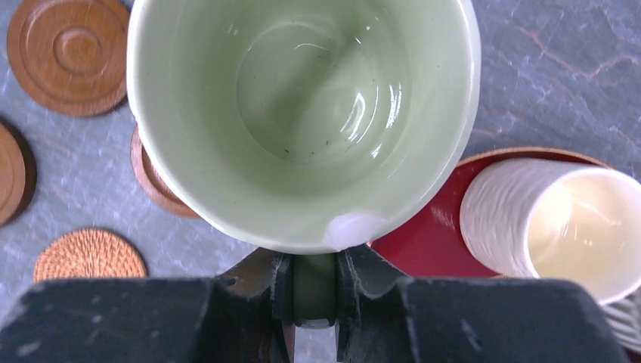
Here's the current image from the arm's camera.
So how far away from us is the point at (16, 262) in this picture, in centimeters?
It's roughly 29.3 cm from the lens.

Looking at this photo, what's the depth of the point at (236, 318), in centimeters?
Roughly 4.5 cm from the viewpoint.

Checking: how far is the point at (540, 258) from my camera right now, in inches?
It's 11.1 in away.

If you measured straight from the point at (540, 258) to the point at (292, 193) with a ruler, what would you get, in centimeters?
It comes to 26.9 cm.

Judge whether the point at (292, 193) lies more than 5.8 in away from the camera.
no

